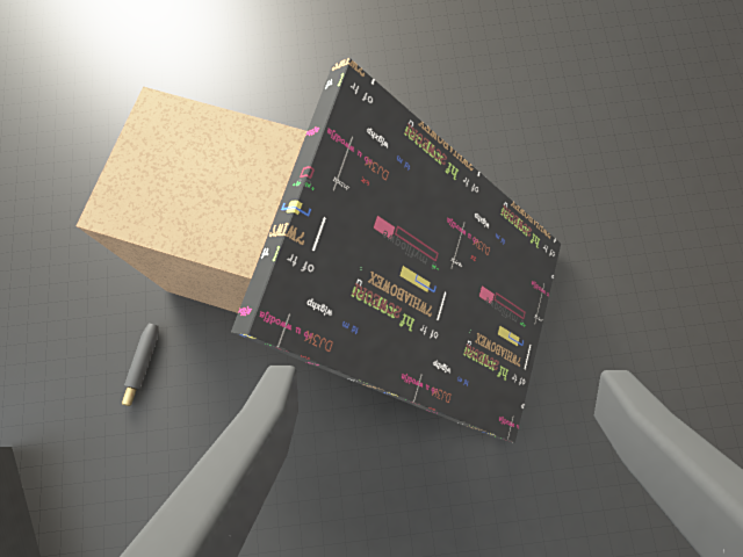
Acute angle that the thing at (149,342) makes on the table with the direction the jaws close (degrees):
78°
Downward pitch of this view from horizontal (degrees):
74°
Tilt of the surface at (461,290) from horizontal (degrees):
44°
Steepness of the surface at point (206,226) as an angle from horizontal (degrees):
0°
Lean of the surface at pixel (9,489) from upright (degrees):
0°
